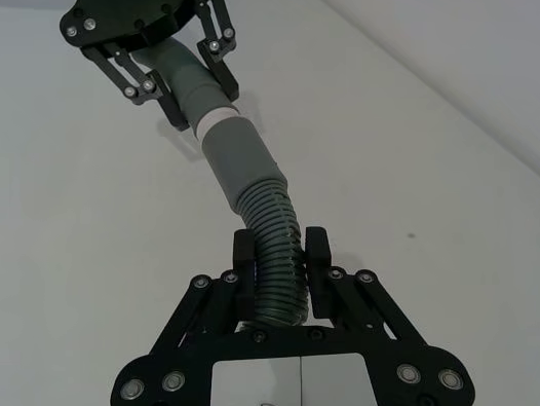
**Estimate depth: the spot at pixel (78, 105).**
around 13.6 inches

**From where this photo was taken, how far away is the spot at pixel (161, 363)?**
around 4.2 inches

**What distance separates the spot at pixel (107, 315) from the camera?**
around 10.1 inches

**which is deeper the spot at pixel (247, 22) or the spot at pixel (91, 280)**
the spot at pixel (247, 22)

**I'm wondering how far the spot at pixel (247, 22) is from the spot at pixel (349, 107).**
around 6.9 inches

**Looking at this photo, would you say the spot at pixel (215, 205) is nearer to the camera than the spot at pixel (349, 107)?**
yes

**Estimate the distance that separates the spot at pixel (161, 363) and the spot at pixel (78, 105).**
around 11.9 inches

